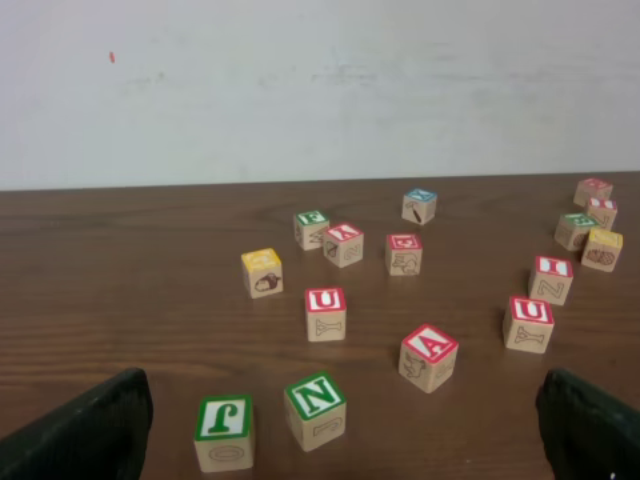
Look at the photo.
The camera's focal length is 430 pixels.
<question>Find the distance between the block near [427, 356] and the camera.
A. 187 millimeters
B. 711 millimeters
C. 292 millimeters
D. 456 millimeters</question>
<answer>C</answer>
<question>By how much does the camera's distance to the point at [236, 116] exceed its distance to the point at [522, 395]?
A. 68 millimeters
B. 138 millimeters
C. 566 millimeters
D. 280 millimeters</question>
<answer>D</answer>
<question>I need the actual distance from the point at [48, 127] to the block near [427, 356], not the on-screen one.
A. 284 millimeters
B. 558 millimeters
C. 1097 millimeters</question>
<answer>B</answer>
<question>What is the depth value of the point at [48, 127]?
A. 575 millimeters
B. 1029 millimeters
C. 1840 millimeters
D. 322 millimeters</question>
<answer>A</answer>
<question>Checking: how far is the point at [220, 426] from my camera right now?
A. 249 millimeters
B. 150 millimeters</question>
<answer>A</answer>
